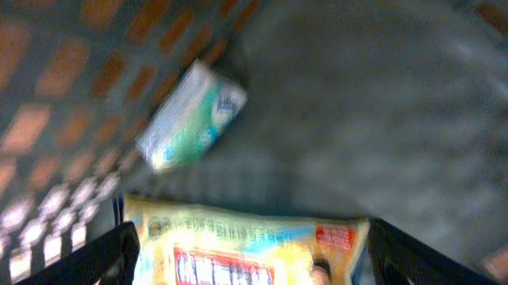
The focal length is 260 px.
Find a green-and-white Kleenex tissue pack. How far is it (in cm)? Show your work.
Location: (194, 115)
Edge pixels: (154, 169), (223, 77)
Size in pixels = sqrt((223 - 154)^2 + (169 - 77)^2) = 115 px
Actual size: about 7.9 cm
Distance from the camera = focal length * actual size / size in pixels = 260 * 7.9 / 115 = 17.9 cm
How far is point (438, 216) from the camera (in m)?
0.187
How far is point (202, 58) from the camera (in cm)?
17.8
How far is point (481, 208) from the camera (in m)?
0.179
